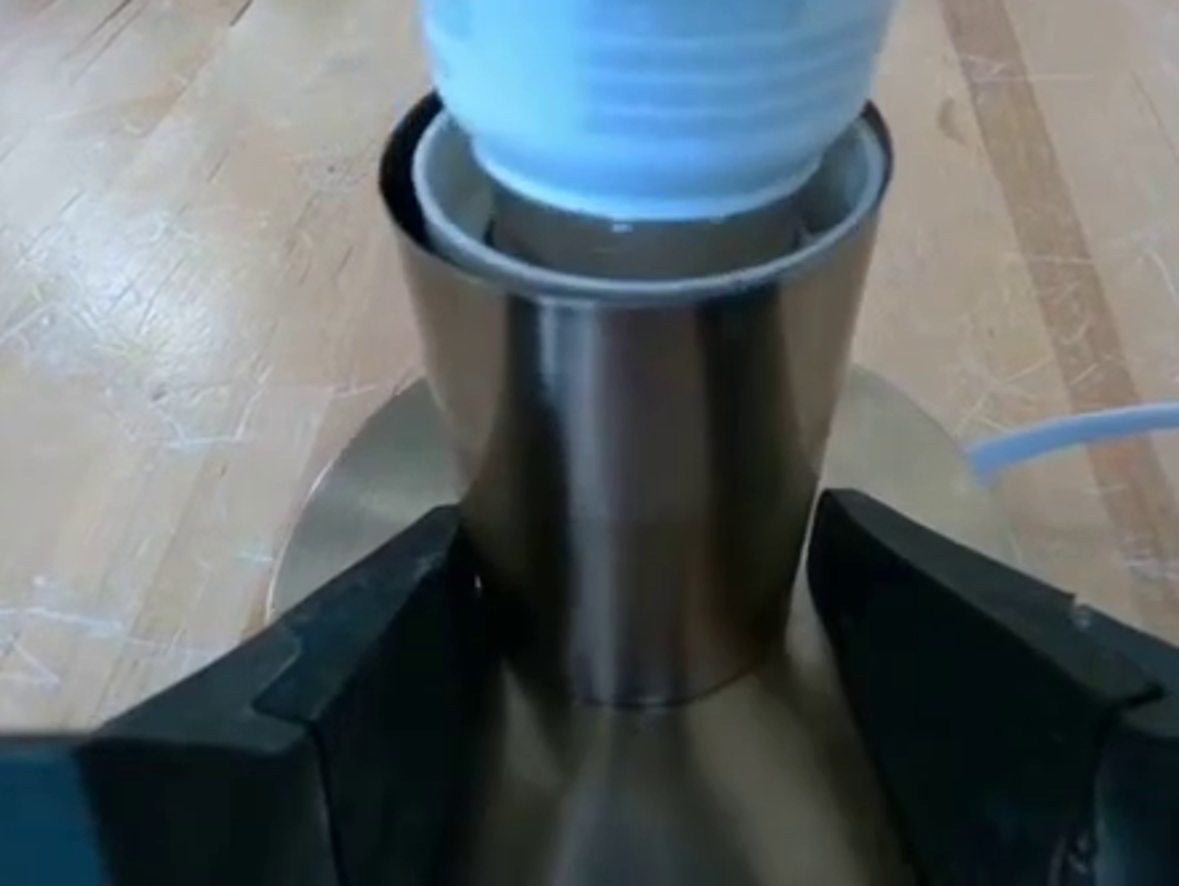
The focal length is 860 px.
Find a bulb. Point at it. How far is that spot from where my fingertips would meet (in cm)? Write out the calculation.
Where the fingertips would meet: at (649, 554), depth: about 10.9 cm
Bulb: at (657, 49), depth: about 5.2 cm
Forward = object depth - fingertip depth = 5.2 - 10.9 = -5.7 cm
Right of the fingertips: about -0.5 cm
Down from the fingertips: about -4.0 cm
Total distance = sqrt(forward^2 + right^2 + down^2) = sqrt((-5.7)^2 + (-0.5)^2 + (-4.0)^2) = 7.0 cm
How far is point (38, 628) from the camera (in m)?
0.129
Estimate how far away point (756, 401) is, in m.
0.070
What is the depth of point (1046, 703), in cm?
6.4
